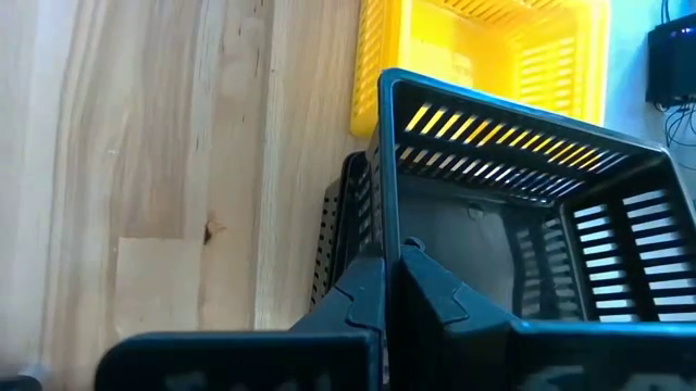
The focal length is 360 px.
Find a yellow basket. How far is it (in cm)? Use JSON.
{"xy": [518, 49], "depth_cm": 34.2}
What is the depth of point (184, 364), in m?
0.04
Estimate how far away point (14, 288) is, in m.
0.19
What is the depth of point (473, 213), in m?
0.18
